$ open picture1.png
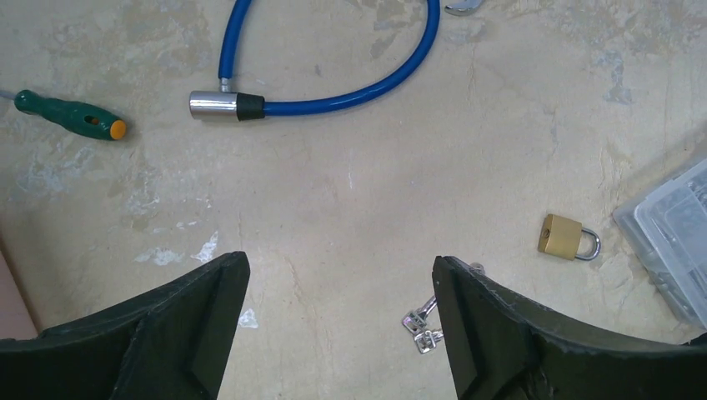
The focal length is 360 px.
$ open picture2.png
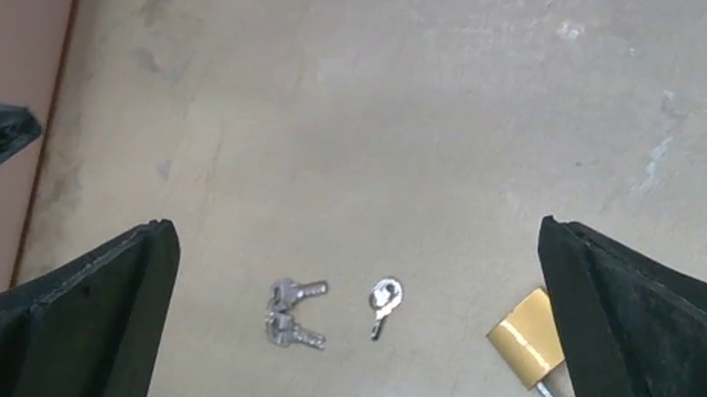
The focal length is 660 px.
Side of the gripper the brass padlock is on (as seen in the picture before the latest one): right
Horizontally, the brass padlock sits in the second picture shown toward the right.
